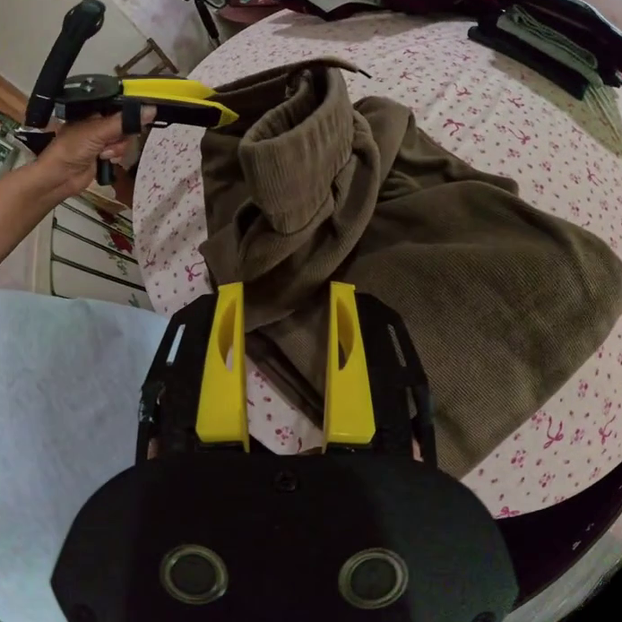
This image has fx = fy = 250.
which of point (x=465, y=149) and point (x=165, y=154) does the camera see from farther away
point (x=165, y=154)
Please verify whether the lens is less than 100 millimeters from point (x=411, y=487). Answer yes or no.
yes
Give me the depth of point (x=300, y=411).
229 millimeters
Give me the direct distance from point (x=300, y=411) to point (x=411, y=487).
191 millimeters
